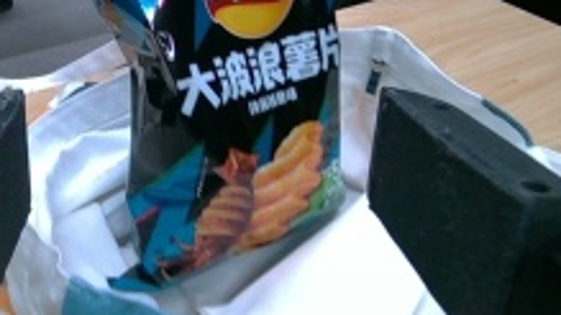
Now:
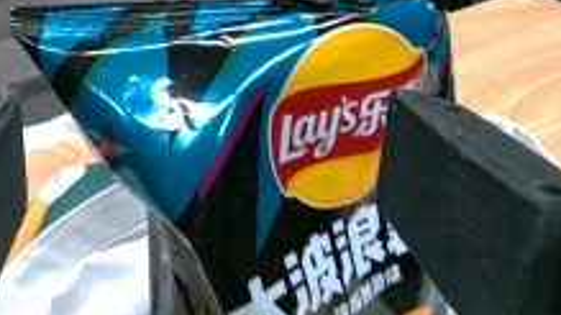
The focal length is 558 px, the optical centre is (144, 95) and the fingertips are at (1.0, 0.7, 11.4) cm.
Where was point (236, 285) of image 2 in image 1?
[182, 63]
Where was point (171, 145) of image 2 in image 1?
out of view
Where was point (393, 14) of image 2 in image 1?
out of view
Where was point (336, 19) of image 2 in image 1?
out of view
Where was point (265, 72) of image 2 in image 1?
out of view
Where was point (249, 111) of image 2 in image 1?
out of view
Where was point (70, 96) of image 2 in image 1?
out of view
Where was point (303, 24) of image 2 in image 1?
out of view
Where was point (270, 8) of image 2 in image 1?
out of view
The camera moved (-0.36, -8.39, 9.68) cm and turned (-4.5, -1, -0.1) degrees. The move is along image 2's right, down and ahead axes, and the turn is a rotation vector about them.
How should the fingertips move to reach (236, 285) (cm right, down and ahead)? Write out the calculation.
In image 1: (182, 63)
Lens distortion: small
Corrected for the turn = (182, 63) rotated by (4.5, 1, 0.1) degrees = (192, 19)
Disparity in y = 19 - 285 = -266 px
Pixels from centre = 19 - 95 = -76 px
Depth = (focal length * move down - pixels from centre * move ahead) / disparity = (558 * (-8.39) - (-76) * 9.68) / (-266) = (-4681.62 - (-735.68)) / (-266) = -3945.94 / (-266) = 14.8 cm
Right of the camera = (x - centre x) * depth / focal length = (236 - 144) * 14.8 / 558 = 2.4 cm
Down from the camera = (y - centre y) * depth / focal length = (285 - 95) * 14.8 / 558 = 5.0 cm
Offset = (right, down, depth) - fingertips = (2.4, 5.0, 14.8) - (1.0, 0.7, 11.4) = (1.4, 4.3, 3.4) cm
If I closed now, would that point be between the fingertips? no
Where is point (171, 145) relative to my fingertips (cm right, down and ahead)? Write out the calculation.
In image 1: out of view, so can't triangulate
Depth by eye: about 14.3 cm
Right of the camera = (x - centre x) * depth / focal length = (171 - 144) * 14.3 / 558 = 0.7 cm
Down from the camera = (y - centre y) * depth / focal length = (145 - 95) * 14.3 / 558 = 1.3 cm
Offset = (right, down, depth) - fingertips = (0.7, 1.3, 14.3) - (1.0, 0.7, 11.4) = (-0.3, 0.6, 2.9) cm
If I closed now, would that point be between the fingertips? no
